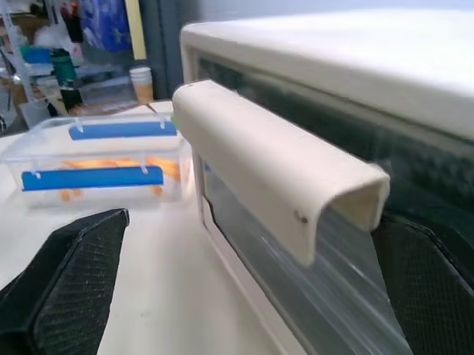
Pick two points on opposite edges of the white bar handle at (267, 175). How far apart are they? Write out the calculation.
Actual size ≈ 3.3 cm
Edge pixels: (249, 211), (294, 124)
Size in pixels = √((294 − 249)² + (211 − 124)²) = 98 px
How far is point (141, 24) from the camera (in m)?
0.959
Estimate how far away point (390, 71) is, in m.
0.097
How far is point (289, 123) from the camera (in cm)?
12.3
